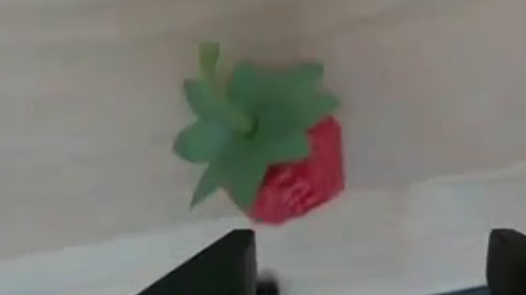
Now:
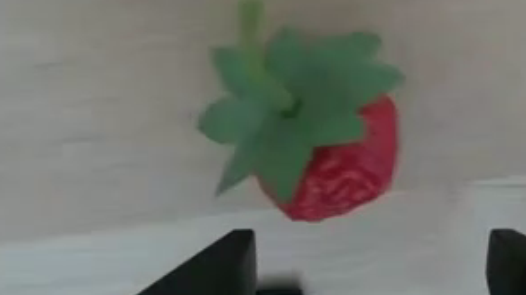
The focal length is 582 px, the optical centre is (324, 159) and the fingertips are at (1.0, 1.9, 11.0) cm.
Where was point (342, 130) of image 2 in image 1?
[292, 148]
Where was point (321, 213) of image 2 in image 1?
[280, 217]
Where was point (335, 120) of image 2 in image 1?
[286, 139]
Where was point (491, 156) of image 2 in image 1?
[433, 159]
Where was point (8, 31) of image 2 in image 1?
[5, 77]
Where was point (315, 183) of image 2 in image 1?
[272, 193]
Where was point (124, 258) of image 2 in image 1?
[114, 266]
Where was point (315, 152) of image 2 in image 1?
[269, 168]
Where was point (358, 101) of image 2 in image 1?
[305, 122]
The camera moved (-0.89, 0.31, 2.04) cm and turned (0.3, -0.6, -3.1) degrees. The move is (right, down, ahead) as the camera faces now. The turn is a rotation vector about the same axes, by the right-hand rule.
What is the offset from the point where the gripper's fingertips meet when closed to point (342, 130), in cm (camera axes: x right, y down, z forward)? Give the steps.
In image 1: (292, 148)
Lens distortion: small
Corrected for the turn = (292, 148) rotated by (-0.3, 0.6, 3.1) degrees = (299, 150)
Parallax in x = 299 - 342 = -43 px
Pixels from centre = 299 - 324 = -25 px
Depth = (focal length · move right - pixels from centre · move ahead) / parallax = (582 · (-0.89) - (-25) · 2.04) / (-43) = (-517.98 - (-51)) / (-43) = -466.98 / (-43) = 10.9 cm
Right of the camera = (x - centre x) · depth / focal length = (342 - 324) · 10.9 / 582 = 0.3 cm
Down from the camera = (y - centre y) · depth / focal length = (130 - 159) · 10.9 / 582 = -0.5 cm
Offset = (right, down, depth) - fingertips = (0.3, -0.5, 10.9) - (1.0, 1.9, 11.0) = (-0.7, -2.4, -0.1) cm
If I closed now, would that point be between the fingertips? no
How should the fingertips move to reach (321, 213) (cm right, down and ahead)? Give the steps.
In image 1: (280, 217)
Lens distortion: small
Corrected for the turn = (280, 217) rotated by (-0.3, 0.6, 3.1) degrees = (283, 218)
Parallax in x = 283 - 321 = -38 px
Pixels from centre = 283 - 324 = -41 px
Depth = (focal length · move right - pixels from centre · move ahead) / parallax = (582 · (-0.89) - (-41) · 2.04) / (-38) = (-517.98 - (-83.64)) / (-38) = -434.34 / (-38) = 11.4 cm
Right of the camera = (x - centre x) · depth / focal length = (321 - 324) · 11.4 / 582 = -0.1 cm
Down from the camera = (y - centre y) · depth / focal length = (213 - 159) · 11.4 / 582 = 1.1 cm
Offset = (right, down, depth) - fingertips = (-0.1, 1.1, 11.4) - (1.0, 1.9, 11.0) = (-1.1, -0.8, 0.4) cm
If I closed now, would that point be between the fingertips? maybe
